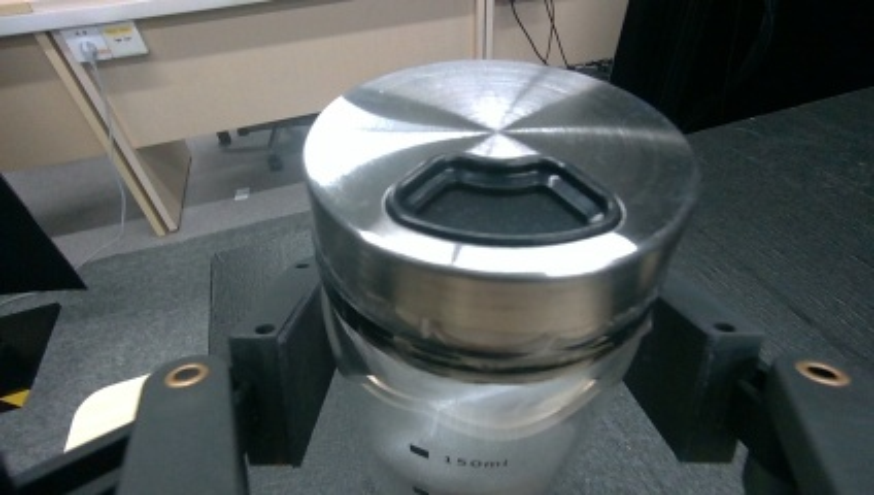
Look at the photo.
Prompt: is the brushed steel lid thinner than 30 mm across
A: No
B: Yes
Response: A

